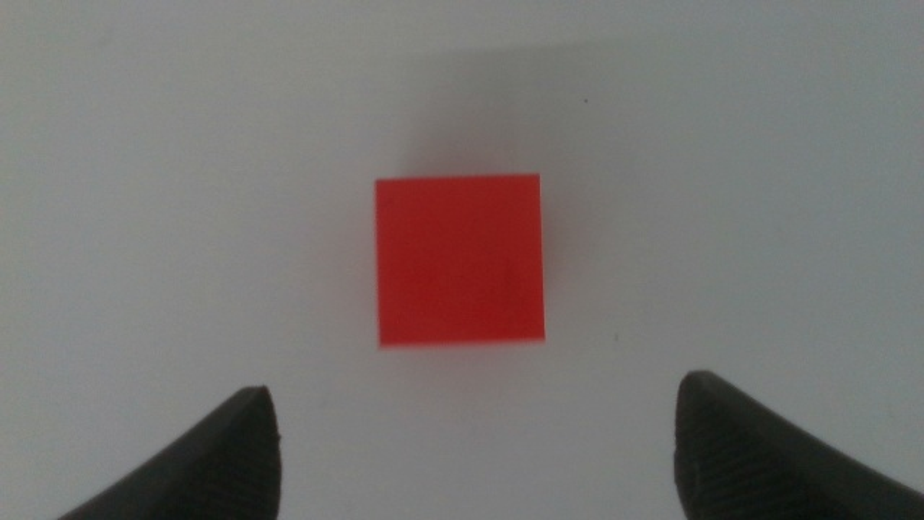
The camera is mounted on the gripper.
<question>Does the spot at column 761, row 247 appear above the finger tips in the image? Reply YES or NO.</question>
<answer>YES</answer>
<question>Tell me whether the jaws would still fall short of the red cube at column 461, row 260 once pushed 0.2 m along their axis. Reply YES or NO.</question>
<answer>NO</answer>
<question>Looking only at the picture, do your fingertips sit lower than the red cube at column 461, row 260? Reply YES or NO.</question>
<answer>YES</answer>
